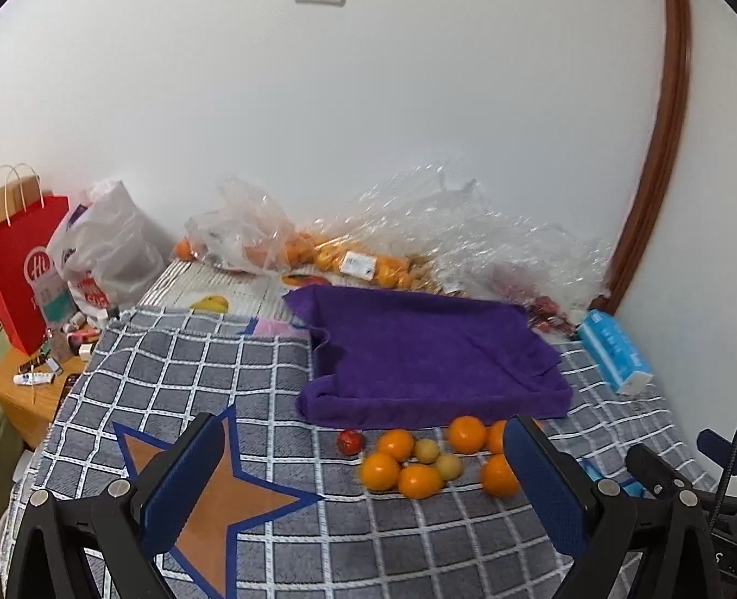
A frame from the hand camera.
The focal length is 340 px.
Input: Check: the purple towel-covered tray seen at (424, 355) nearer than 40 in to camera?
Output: yes
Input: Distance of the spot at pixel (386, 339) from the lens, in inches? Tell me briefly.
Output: Somewhere near 17.1 in.
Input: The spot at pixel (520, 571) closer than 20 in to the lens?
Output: yes
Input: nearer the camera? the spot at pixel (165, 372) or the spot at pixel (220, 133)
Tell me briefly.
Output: The spot at pixel (165, 372).
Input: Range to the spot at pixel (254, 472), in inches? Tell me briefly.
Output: 9.6 in, roughly.
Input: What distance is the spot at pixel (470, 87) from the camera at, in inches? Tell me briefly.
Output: Estimated at 19.5 in.
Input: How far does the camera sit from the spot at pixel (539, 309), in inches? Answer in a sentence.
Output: The camera is 22.2 in from the spot at pixel (539, 309).
